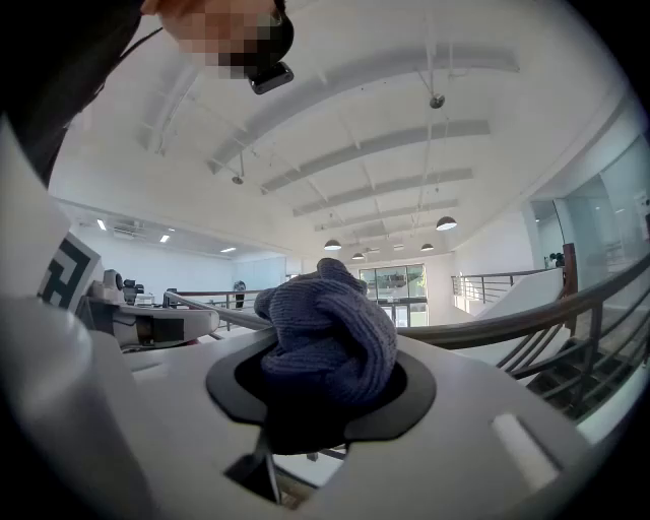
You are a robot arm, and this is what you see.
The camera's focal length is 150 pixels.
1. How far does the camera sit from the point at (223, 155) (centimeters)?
188.7
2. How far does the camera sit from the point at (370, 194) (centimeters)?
313.6
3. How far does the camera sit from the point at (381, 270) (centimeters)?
579.6
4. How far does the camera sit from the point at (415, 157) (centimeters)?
217.5
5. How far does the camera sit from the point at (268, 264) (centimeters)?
539.2
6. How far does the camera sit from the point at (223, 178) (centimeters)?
231.0
